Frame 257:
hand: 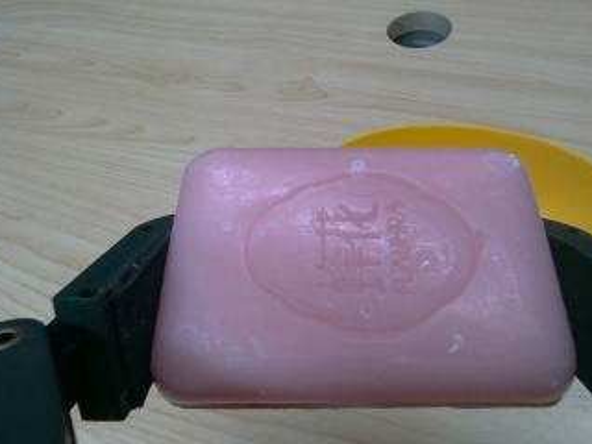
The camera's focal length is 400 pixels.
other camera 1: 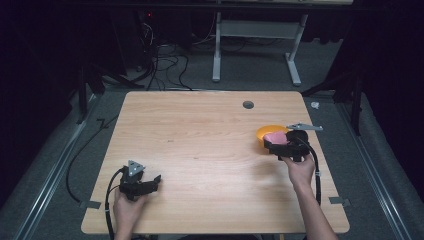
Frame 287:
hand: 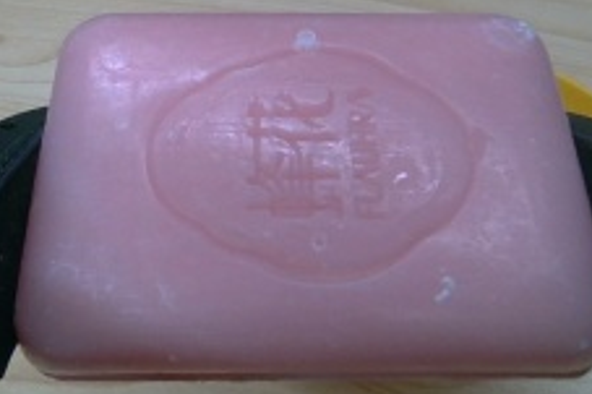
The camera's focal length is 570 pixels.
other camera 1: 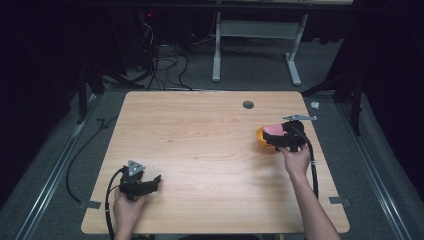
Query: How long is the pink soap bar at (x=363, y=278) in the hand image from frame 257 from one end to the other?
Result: Around 0.071 metres.
